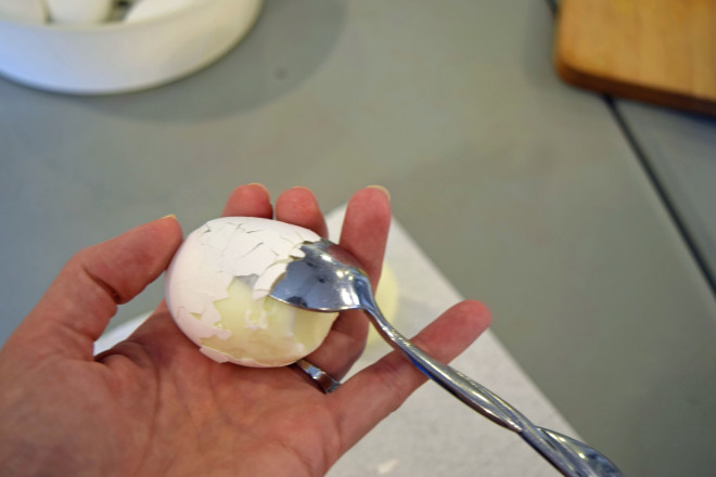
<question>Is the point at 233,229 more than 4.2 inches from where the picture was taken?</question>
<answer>yes</answer>
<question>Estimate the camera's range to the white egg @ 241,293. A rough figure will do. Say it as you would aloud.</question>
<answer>nine inches</answer>
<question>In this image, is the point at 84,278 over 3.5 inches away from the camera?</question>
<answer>yes</answer>
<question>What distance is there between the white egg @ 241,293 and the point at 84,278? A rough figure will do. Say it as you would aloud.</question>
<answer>two inches</answer>
